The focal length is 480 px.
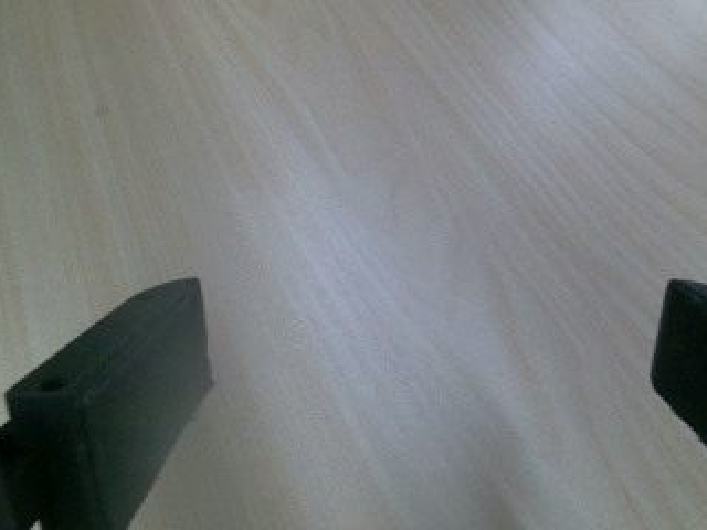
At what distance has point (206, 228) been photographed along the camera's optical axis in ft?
0.599

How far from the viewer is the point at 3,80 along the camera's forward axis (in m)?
0.221

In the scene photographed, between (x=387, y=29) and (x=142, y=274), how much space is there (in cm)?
16.7

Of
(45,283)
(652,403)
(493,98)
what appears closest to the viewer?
(652,403)

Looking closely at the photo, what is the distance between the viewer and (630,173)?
0.196 meters

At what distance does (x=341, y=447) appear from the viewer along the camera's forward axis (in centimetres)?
14.4

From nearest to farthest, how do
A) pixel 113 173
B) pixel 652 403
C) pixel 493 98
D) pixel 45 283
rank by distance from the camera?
pixel 652 403 < pixel 45 283 < pixel 113 173 < pixel 493 98

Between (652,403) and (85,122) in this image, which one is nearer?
(652,403)

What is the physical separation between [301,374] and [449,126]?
0.124m

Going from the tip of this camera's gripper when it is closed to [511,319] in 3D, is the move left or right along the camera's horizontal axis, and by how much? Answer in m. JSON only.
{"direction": "right", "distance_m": 0.039}

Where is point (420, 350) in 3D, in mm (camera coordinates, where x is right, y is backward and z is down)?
(23, -159, 28)

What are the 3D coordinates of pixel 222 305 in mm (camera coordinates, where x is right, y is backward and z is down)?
(-44, -167, 14)

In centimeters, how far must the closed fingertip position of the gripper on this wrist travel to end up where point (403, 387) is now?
5.3

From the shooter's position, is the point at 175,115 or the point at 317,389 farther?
the point at 175,115

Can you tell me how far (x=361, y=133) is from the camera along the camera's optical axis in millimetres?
206

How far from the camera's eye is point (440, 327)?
163 millimetres

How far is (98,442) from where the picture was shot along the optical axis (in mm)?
63

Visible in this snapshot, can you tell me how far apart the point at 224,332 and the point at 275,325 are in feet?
0.055

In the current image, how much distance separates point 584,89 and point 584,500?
7.08 inches

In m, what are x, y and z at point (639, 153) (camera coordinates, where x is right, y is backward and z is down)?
(0.125, -0.201, -0.049)

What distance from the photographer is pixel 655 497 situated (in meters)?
0.136

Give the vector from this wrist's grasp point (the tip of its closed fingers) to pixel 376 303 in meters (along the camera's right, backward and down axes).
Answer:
(-0.008, -0.056, 0.007)

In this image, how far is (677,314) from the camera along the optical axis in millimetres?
85

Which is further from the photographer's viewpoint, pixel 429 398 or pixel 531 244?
pixel 531 244

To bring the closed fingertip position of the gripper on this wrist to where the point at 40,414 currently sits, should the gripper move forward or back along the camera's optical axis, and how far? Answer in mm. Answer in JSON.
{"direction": "back", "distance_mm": 51}

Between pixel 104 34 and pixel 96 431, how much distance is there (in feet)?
0.771

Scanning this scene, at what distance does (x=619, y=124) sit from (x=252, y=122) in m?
0.164
